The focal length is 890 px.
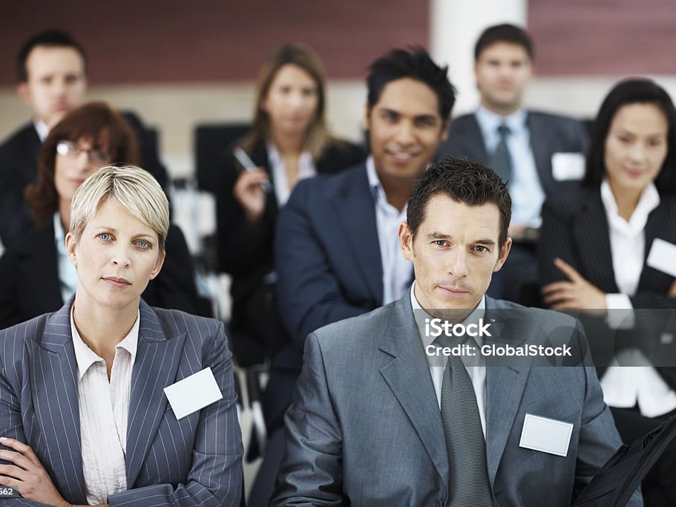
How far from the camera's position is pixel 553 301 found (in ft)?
9.37

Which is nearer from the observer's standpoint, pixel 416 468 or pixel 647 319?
pixel 416 468

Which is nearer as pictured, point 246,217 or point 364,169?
point 364,169

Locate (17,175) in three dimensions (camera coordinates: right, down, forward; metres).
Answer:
(-1.30, -0.32, 3.60)

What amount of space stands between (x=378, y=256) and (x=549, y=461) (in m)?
1.00

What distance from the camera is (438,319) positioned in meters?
2.06

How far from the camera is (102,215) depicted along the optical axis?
77.7 inches

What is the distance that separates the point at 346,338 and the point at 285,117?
7.03 feet

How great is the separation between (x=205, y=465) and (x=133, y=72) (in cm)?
664

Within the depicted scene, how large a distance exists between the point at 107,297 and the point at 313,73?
237cm

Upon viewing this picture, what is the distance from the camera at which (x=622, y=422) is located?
2612mm

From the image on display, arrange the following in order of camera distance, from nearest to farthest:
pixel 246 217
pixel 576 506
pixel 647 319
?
1. pixel 576 506
2. pixel 647 319
3. pixel 246 217

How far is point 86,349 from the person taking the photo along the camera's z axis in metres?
2.01

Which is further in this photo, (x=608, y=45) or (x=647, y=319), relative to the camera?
(x=608, y=45)

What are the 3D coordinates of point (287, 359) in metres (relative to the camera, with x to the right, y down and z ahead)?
(-0.16, 0.34, 2.86)

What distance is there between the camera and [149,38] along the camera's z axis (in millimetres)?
8090

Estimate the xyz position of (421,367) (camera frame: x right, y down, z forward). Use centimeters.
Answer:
(19, 26, 202)

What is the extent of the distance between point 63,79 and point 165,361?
217 cm

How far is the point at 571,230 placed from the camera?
2.95m

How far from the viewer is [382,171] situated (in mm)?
2986

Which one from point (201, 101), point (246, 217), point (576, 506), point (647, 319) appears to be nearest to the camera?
point (576, 506)

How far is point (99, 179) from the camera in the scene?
6.60 feet

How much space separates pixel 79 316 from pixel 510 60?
2912 mm
